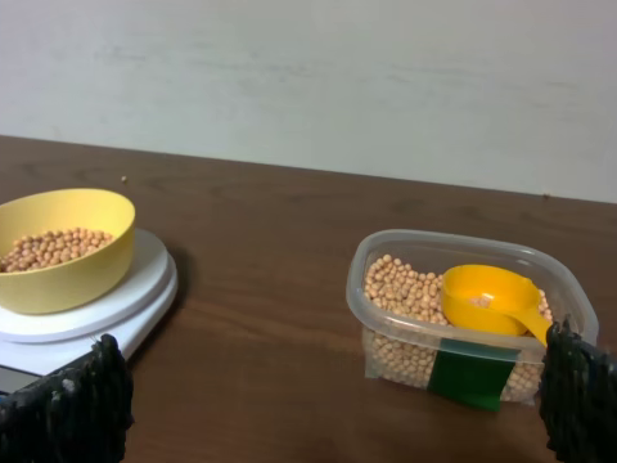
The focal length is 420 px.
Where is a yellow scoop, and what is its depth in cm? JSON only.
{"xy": [491, 297], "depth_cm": 29.7}
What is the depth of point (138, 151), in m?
0.68
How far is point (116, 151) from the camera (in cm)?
67.4
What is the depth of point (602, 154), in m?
0.55
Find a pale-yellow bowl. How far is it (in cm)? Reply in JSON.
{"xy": [49, 290], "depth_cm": 26.9}
